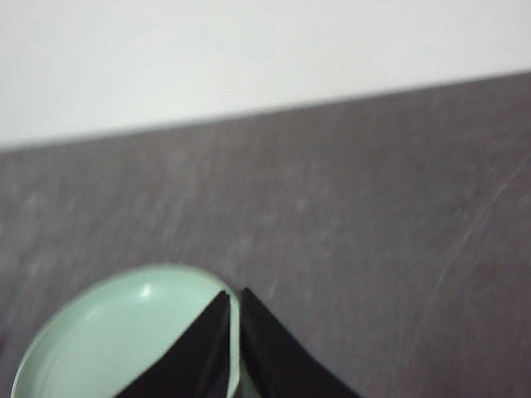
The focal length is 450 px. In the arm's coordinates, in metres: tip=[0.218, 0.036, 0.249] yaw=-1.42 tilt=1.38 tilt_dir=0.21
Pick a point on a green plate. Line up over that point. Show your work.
Green plate: pixel (119, 343)
Where the gripper would land: below the picture
Gap right in the picture ≈ -0.165 m
Gap up in the picture ≈ 0.192 m
Picture right, in the arm's axes = (cos(yaw), sin(yaw)) = (cos(-1.42), sin(-1.42)) = (0.150, -0.989)
Picture up, in the arm's axes = (-sin(yaw), cos(yaw)) = (0.989, 0.150)
Move = gap right × picture right + gap up × picture up = -0.165 × (0.150, -0.989) + 0.192 × (0.989, 0.150) = (0.165, 0.192) m
Target = tip + move = (0.218, 0.036) + (0.165, 0.192) = (0.383, 0.228) m
Distance to move = √(0.165² + 0.192²) = 0.253 m
Lined up before the move (within 0.02 m)? 0.253 ≥ 0.02, so no
